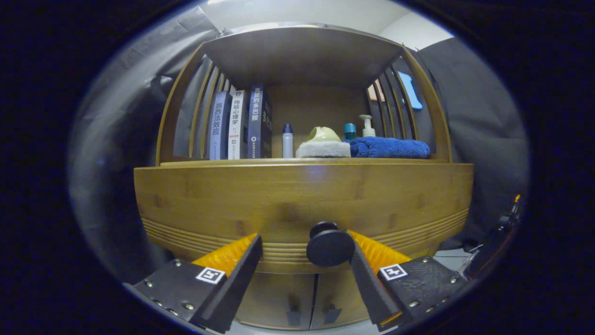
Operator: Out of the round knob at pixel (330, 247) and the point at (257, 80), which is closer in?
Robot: round knob at pixel (330, 247)
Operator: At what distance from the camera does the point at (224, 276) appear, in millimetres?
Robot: 63
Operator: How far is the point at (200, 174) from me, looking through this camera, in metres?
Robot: 0.156
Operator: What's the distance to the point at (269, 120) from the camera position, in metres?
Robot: 0.487
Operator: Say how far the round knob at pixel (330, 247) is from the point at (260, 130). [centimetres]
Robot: 35.4
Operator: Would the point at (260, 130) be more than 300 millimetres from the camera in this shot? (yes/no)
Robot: Yes.
